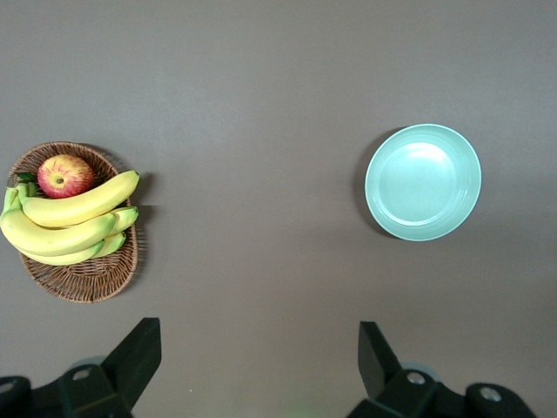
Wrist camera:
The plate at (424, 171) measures 7.7 in across.
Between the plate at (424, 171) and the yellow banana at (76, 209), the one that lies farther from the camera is the plate.
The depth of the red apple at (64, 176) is 20.1 in.
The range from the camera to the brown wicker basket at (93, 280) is 23.7 in.
